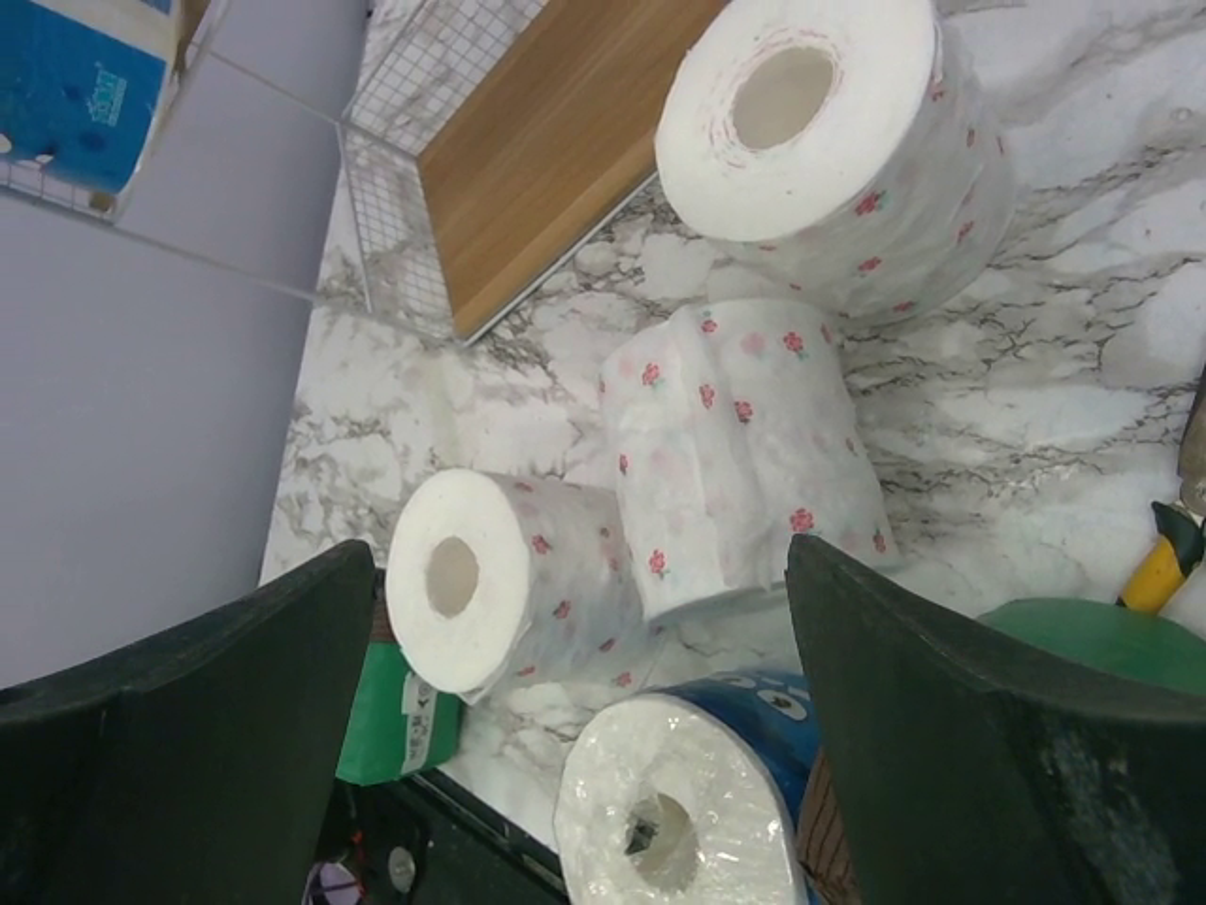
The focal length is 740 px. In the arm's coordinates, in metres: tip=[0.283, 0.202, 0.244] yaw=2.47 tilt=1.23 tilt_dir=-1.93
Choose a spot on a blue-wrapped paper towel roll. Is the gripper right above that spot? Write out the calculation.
Blue-wrapped paper towel roll: at (684, 781)
Spot straight below the gripper: (945, 593)
Offset right in the picture ≈ -0.068 m
Offset up in the picture ≈ -0.068 m
Picture right, in the arm's axes = (cos(yaw), sin(yaw)) = (cos(2.47), sin(2.47)) = (-0.783, 0.622)
Picture up, in the arm's axes = (-sin(yaw), cos(yaw)) = (-0.622, -0.783)
Move = offset right × picture right + offset up × picture up = -0.068 × (-0.783, 0.622) + (-0.068) × (-0.622, -0.783) = (0.096, 0.011) m
New position = tip + move = (0.283, 0.202) + (0.096, 0.011) = (0.379, 0.213) m
Distance to move = √(0.096² + 0.011²) = 0.097 m
Lined up (within 0.02 m)? 0.097 ≥ 0.02, so no
